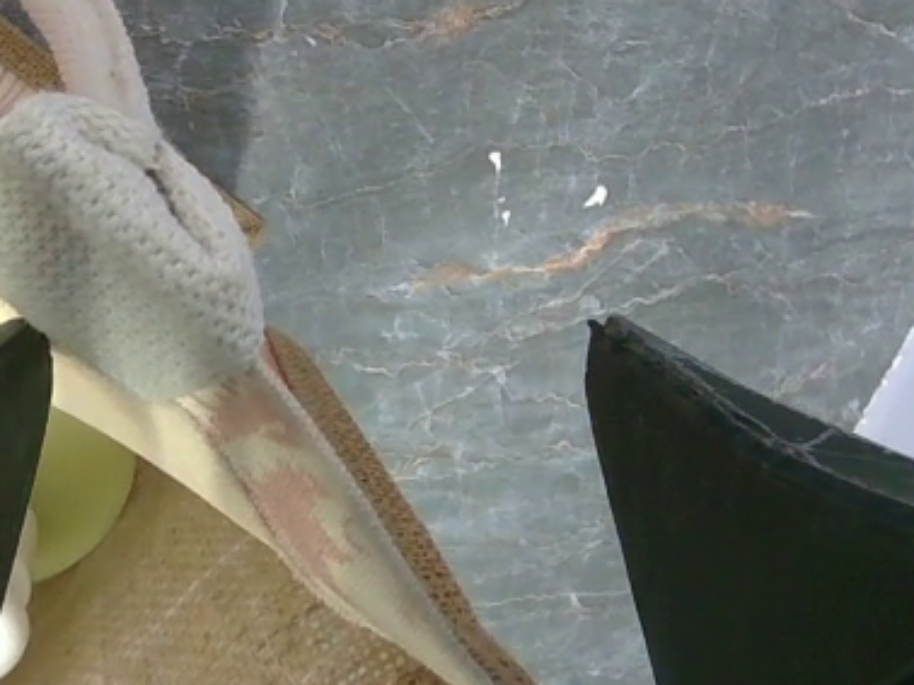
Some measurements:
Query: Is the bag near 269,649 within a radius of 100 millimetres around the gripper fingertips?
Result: yes
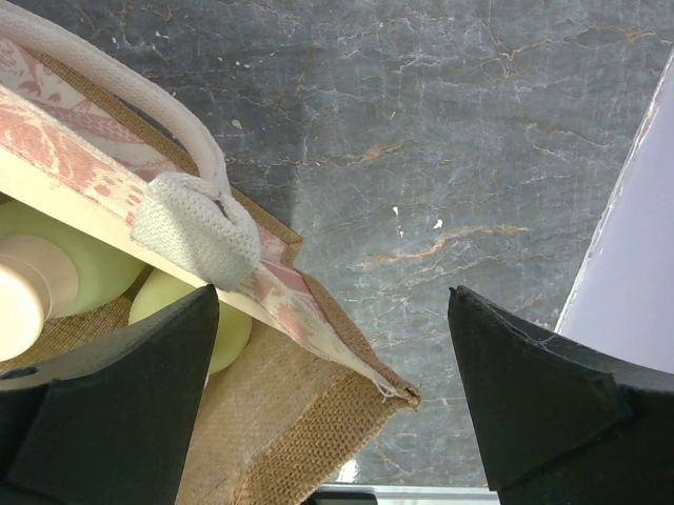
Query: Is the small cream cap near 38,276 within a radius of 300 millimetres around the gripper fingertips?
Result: yes
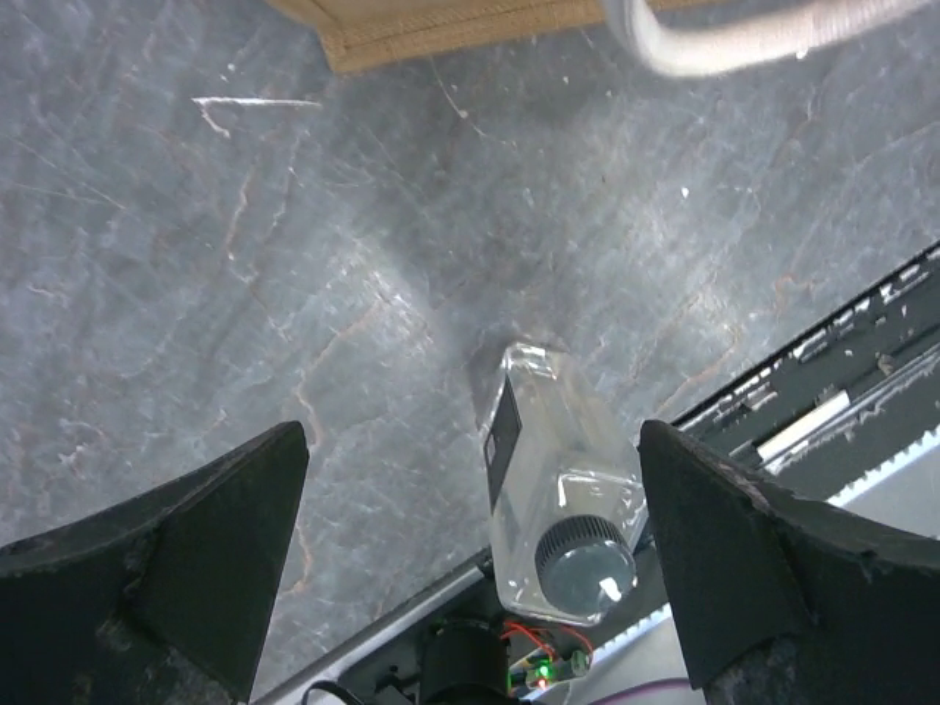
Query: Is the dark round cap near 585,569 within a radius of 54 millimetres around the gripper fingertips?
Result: no
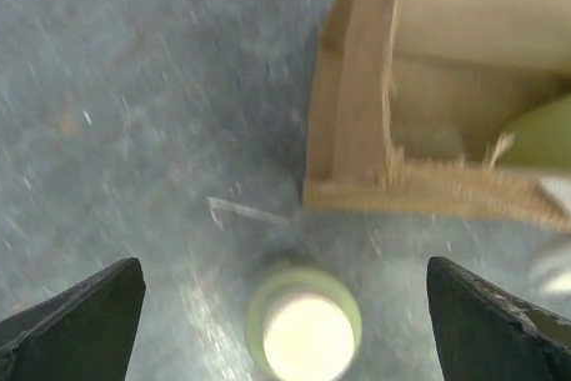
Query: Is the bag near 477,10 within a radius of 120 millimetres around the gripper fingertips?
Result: no
